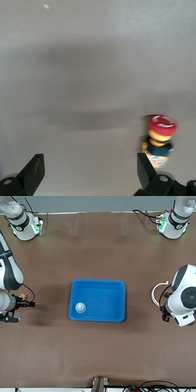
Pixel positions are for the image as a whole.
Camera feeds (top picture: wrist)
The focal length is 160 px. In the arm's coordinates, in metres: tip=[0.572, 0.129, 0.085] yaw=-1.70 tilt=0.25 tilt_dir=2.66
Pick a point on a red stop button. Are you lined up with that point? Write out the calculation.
Red stop button: at (160, 139)
Where the gripper would land: (98, 117)
Error right in the image ~ 0.090 m
Error up in the image ~ -0.019 m
Image right, in the arm's axes = (cos(yaw), sin(yaw)) = (cos(-1.70), sin(-1.70)) = (-0.129, -0.992)
Image up, in the arm's axes = (-sin(yaw), cos(yaw)) = (0.992, -0.129)
Move = error right * image right + error up * image up = 0.090 * (-0.129, -0.992) + (-0.019) * (0.992, -0.129) = (-0.030, -0.087) m
Target = tip + move = (0.572, 0.129) + (-0.030, -0.087) = (0.542, 0.042) m
Distance to move = sqrt((-0.030)**2 + (-0.087)**2) = 0.092 m
Lined up (within 0.02 m)? 0.092 >= 0.02, so no
